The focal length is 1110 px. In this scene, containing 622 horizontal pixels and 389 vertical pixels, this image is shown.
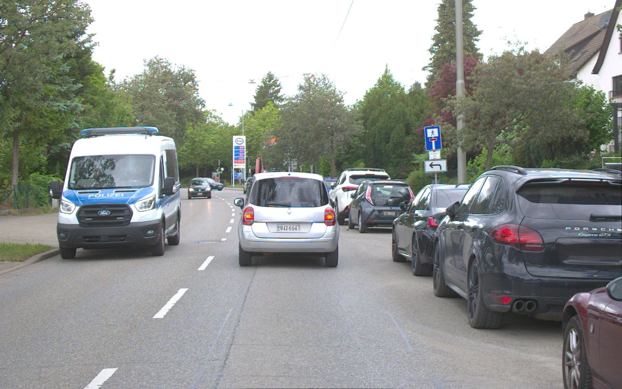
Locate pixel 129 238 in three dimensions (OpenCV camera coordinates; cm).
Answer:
(-346, 91, 2143)

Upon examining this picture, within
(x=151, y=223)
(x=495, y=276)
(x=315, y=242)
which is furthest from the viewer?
(x=151, y=223)

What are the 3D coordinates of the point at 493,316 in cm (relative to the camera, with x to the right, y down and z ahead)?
(180, 123, 1087)

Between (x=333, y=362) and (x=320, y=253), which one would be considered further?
(x=320, y=253)

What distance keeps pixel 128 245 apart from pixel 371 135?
2040 inches

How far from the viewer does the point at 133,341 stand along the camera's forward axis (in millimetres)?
10185

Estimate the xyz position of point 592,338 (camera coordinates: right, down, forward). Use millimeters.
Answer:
(1777, 923, 6959)

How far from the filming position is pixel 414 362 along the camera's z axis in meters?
9.13

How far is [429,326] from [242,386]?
374cm

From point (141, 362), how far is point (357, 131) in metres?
56.9

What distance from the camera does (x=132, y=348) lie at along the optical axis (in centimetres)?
988

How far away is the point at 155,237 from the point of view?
21.3 metres

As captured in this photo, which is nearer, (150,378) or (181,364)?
(150,378)

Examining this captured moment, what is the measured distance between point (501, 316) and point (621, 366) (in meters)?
4.45

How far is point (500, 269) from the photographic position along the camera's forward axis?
1049 cm

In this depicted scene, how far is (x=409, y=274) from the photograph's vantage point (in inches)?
690

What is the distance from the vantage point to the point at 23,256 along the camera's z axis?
21.0 m

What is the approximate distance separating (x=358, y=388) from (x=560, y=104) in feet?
78.6

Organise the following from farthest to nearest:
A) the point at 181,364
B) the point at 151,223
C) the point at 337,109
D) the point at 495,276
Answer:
the point at 337,109 → the point at 151,223 → the point at 495,276 → the point at 181,364

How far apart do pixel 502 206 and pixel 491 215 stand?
0.36 metres

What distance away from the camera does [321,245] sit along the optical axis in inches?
685

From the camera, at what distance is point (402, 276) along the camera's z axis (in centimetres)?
1707

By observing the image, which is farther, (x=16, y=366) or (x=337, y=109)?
(x=337, y=109)
